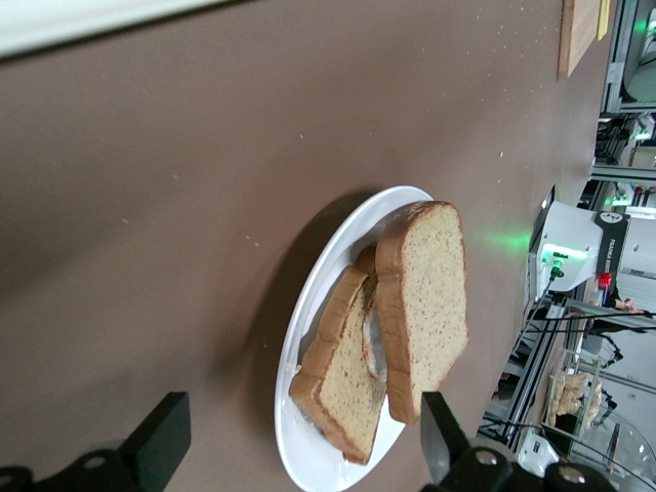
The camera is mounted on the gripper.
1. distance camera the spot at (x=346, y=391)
Around 246 millimetres.
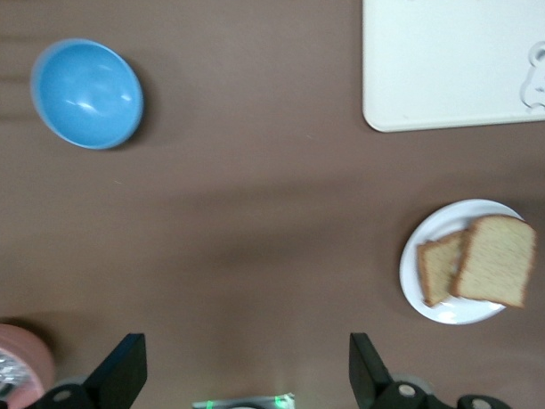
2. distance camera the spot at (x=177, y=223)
Around 547 millimetres.
